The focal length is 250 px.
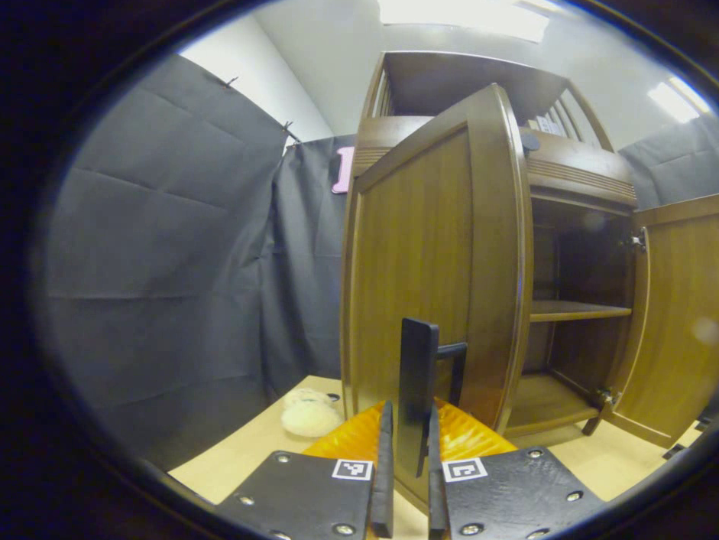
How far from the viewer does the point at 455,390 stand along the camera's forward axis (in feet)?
0.36

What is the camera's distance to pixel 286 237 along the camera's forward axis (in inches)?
39.26

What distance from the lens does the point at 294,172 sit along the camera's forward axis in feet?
3.23

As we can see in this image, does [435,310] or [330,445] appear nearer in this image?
[330,445]

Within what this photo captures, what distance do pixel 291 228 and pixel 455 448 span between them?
1.02 metres

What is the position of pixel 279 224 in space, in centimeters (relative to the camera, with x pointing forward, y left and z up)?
(99.8, 34.9, 21.8)

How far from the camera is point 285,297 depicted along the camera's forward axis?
100.9cm

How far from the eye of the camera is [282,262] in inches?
39.48

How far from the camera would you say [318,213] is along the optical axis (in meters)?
0.98

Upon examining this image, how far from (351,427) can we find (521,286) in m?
0.10

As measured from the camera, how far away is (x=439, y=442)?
6.9 centimetres

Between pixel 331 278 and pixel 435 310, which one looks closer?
pixel 435 310

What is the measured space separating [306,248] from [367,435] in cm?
95.5

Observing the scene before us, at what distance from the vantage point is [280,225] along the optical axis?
998 millimetres

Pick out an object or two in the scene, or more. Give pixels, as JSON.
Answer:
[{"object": "cabinet", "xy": [578, 176]}]

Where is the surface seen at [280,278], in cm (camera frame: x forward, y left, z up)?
(100.7, 34.1, -3.7)

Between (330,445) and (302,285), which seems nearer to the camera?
(330,445)

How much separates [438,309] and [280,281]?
95.4 centimetres
